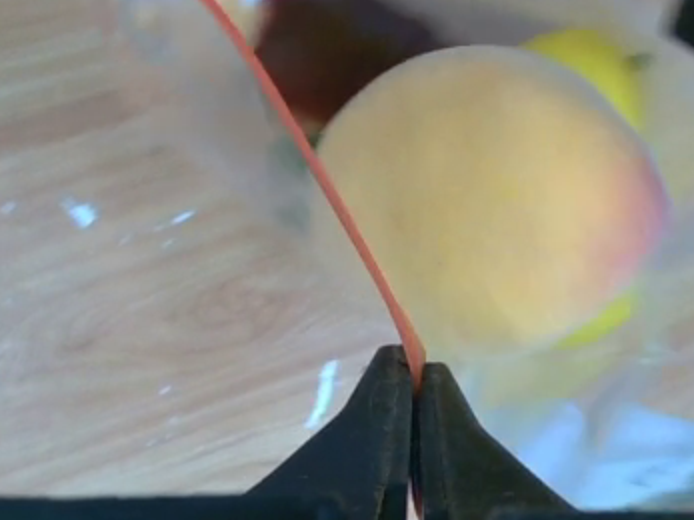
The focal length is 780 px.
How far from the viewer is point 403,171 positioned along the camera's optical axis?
0.572 feet

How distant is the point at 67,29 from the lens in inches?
13.37

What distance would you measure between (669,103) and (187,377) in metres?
0.291

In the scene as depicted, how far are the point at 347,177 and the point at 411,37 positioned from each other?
0.218m

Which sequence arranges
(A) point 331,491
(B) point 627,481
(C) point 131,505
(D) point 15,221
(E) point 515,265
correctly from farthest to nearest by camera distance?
(B) point 627,481, (D) point 15,221, (E) point 515,265, (A) point 331,491, (C) point 131,505

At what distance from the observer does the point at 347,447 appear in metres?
0.098

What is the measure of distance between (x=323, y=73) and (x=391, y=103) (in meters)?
0.200

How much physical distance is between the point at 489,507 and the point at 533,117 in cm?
10.8

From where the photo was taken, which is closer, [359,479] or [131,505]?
[131,505]

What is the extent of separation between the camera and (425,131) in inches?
6.79

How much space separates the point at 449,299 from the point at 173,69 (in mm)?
221

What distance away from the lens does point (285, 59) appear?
1.190ft

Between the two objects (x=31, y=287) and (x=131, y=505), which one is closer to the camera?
(x=131, y=505)

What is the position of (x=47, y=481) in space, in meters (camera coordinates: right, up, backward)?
(-0.132, -0.098, -0.355)

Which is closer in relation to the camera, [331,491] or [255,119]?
[331,491]

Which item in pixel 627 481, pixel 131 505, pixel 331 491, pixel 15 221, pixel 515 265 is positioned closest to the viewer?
pixel 131 505

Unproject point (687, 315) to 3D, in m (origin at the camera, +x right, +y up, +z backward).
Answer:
(0.196, -0.032, -0.433)

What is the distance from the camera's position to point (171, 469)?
367 millimetres

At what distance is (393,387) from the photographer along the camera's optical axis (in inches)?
4.85

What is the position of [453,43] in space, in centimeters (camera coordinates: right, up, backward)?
(5.3, 10.7, -38.4)

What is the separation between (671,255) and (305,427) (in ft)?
0.735

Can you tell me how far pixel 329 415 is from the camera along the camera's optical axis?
15.12 inches

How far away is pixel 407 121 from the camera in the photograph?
174mm
